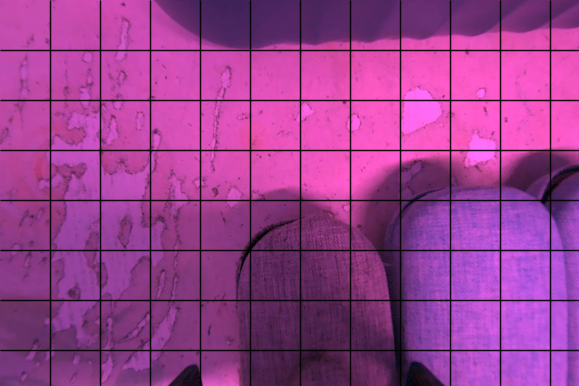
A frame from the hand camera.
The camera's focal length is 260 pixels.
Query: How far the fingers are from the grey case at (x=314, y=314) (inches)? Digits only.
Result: 0.8
